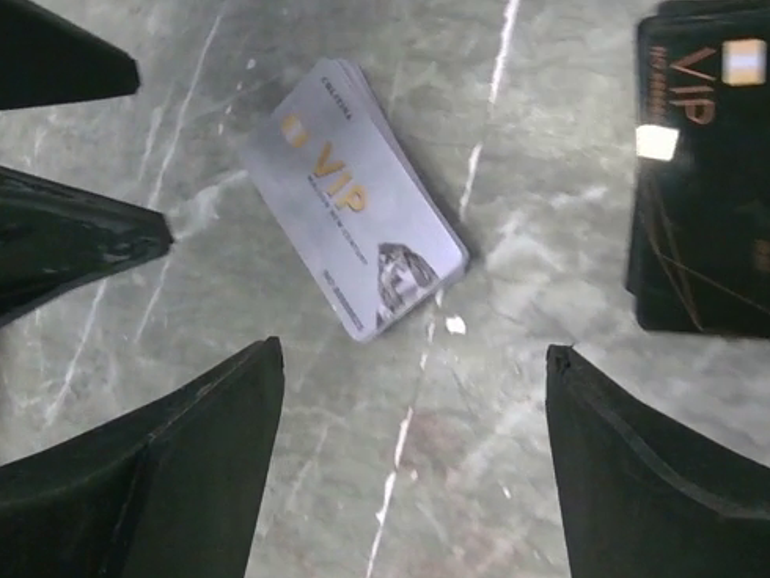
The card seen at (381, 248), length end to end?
3.4 inches

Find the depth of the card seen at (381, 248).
9.2 inches

